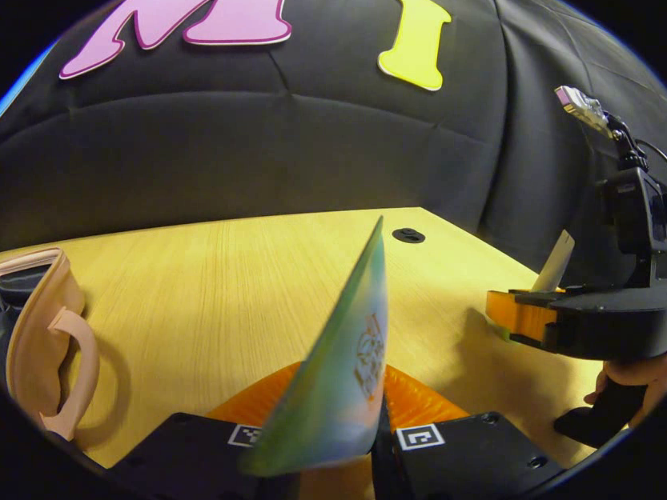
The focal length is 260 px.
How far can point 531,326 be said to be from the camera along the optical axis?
0.470ft

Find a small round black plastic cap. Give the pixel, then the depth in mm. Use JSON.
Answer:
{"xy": [408, 235], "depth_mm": 386}

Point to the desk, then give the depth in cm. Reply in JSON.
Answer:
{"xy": [210, 292], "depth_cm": 23.9}

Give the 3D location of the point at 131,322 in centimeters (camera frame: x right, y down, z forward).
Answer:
(-19.3, 7.8, 17.9)

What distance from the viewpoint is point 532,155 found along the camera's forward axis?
0.452 metres

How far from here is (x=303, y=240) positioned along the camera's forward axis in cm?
35.2

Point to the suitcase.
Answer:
[36,331]

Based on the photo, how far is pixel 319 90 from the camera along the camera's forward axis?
0.294 meters

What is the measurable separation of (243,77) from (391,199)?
353 millimetres

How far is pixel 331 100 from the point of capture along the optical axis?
309 mm

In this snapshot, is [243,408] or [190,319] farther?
[190,319]

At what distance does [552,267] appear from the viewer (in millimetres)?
157

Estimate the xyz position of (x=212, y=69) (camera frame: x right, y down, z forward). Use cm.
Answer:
(-15.9, -26.5, 22.2)

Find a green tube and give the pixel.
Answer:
(339, 372)

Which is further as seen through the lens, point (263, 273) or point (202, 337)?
point (263, 273)

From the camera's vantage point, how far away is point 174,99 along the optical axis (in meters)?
0.228

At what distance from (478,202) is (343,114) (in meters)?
0.429

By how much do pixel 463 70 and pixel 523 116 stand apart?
23.9 cm

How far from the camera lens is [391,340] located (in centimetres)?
19.9

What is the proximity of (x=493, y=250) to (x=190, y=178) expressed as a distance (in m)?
0.493
